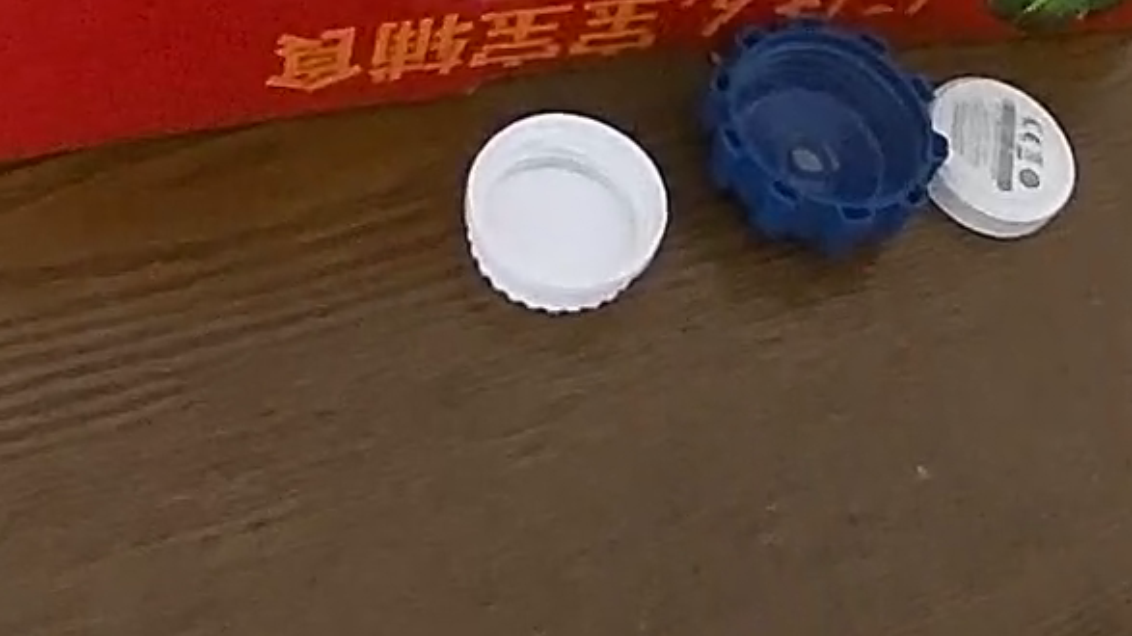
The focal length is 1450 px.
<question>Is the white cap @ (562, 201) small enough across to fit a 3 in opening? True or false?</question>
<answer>true</answer>
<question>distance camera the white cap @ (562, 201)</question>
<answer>11.5 in</answer>
